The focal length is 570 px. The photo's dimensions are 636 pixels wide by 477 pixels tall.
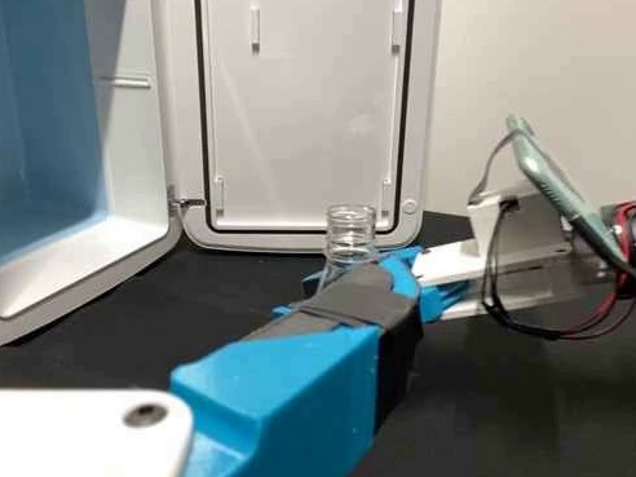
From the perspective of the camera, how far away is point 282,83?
1.846 ft

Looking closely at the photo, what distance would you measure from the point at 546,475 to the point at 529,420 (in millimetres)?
48

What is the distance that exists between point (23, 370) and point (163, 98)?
0.913 ft

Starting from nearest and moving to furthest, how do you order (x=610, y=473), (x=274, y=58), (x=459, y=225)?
(x=610, y=473) → (x=274, y=58) → (x=459, y=225)

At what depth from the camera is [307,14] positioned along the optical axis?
53.8cm

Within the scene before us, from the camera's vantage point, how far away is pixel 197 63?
55.0cm

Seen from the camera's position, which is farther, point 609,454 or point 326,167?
point 326,167

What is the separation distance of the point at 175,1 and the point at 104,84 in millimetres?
111

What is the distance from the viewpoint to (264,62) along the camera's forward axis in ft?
1.817

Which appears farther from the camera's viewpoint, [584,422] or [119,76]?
[119,76]

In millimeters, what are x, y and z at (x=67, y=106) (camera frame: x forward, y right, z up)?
(582, -254, 134)

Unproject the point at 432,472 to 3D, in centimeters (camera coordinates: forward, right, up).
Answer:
(35.5, 6.8, -13.9)

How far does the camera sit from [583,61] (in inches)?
25.97

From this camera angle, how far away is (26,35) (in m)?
0.557

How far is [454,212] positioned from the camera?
30.19 inches

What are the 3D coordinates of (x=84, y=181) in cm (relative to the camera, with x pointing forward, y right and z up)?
(61.4, -24.9, 6.1)

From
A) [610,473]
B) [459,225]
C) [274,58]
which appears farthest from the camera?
[459,225]

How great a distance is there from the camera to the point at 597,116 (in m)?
0.673

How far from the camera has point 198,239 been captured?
62.5 cm

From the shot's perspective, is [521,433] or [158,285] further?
[158,285]

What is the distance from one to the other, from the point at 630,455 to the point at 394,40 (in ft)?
1.272

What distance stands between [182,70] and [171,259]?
0.199 metres

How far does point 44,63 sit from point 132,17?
10.8 cm
